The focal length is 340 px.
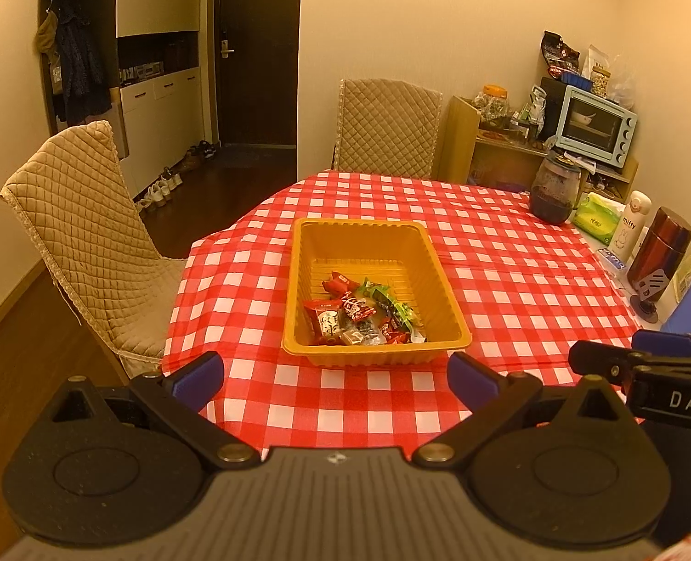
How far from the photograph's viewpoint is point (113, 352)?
0.803 metres

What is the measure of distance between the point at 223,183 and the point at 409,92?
70.64 inches

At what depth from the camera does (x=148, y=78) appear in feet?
6.612

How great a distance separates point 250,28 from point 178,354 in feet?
10.638

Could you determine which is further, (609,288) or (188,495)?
(609,288)

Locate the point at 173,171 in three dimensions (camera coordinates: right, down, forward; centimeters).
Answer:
(-143.5, -90.7, 250.1)

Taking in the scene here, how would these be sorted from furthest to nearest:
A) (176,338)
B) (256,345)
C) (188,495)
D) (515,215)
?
1. (515,215)
2. (176,338)
3. (256,345)
4. (188,495)

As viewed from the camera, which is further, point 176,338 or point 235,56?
point 235,56

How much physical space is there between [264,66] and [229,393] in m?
3.215

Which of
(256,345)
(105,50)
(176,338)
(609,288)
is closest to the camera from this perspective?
(256,345)

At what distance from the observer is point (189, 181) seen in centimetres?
254.7

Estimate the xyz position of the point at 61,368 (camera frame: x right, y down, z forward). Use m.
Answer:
(-1.326, 0.431, 1.153)

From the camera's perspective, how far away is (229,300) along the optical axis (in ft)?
1.623

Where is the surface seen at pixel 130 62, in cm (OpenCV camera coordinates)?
(-155.5, -157.9, 173.4)

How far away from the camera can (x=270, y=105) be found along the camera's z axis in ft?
9.611

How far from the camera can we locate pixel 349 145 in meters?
1.383

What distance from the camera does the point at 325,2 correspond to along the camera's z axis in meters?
1.181

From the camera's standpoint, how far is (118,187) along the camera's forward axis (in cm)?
84.0

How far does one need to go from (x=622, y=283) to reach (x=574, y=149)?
36.96 inches

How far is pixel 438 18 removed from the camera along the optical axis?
46.80 inches

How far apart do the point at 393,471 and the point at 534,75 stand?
1.869 metres

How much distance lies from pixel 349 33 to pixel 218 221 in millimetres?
1398

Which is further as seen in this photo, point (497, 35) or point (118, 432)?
point (497, 35)
